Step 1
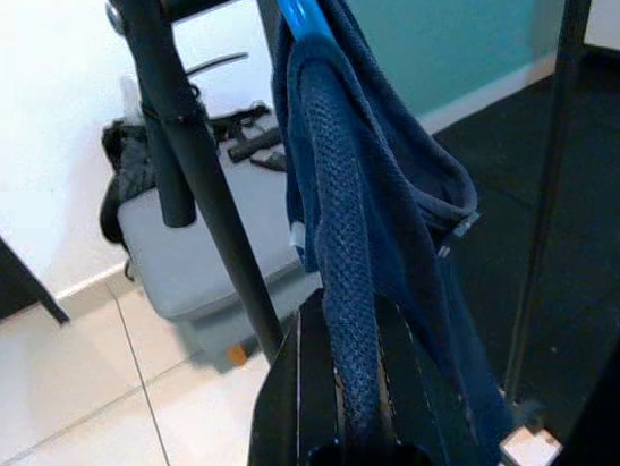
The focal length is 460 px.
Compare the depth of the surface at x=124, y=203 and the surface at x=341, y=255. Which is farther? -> surface at x=124, y=203
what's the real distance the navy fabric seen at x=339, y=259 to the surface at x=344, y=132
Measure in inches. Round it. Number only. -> 1
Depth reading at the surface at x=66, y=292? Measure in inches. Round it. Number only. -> 48
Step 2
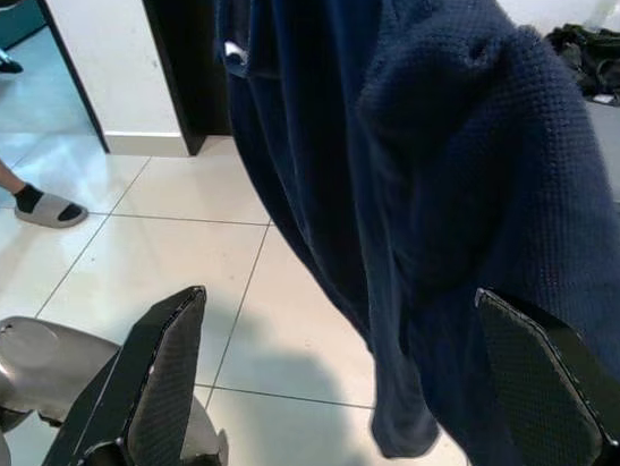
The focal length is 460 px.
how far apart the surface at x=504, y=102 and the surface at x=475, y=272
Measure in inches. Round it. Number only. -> 2
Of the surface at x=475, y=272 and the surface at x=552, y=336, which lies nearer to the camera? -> surface at x=552, y=336
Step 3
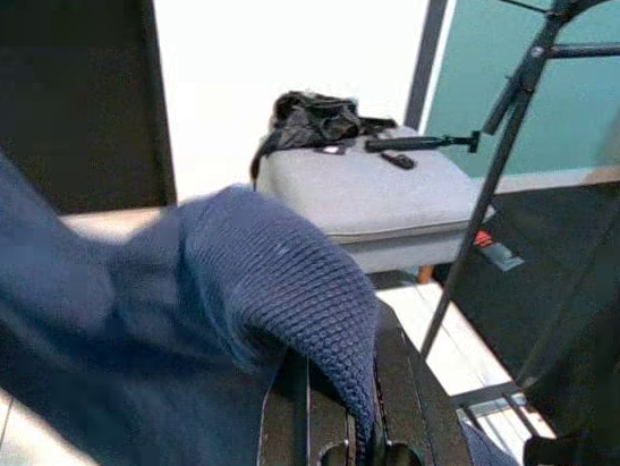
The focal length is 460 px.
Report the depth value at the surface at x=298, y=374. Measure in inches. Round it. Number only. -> 3
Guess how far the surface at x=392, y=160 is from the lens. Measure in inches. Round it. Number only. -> 50
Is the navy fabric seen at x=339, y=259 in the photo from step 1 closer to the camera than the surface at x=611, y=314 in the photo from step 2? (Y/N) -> Y
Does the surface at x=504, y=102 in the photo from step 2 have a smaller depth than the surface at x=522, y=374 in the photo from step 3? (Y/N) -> Y
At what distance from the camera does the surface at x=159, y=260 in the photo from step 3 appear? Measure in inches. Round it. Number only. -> 5
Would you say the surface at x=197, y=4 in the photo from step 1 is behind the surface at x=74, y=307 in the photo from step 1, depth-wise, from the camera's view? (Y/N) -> N
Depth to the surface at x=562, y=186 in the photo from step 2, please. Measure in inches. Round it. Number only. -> 4
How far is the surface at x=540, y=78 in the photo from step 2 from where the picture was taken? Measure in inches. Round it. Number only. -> 4
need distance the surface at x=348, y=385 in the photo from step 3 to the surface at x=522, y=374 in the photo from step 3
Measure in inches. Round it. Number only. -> 42
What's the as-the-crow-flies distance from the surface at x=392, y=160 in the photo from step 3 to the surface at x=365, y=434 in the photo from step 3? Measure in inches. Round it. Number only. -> 49
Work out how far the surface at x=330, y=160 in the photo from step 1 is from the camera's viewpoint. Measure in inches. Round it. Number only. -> 3
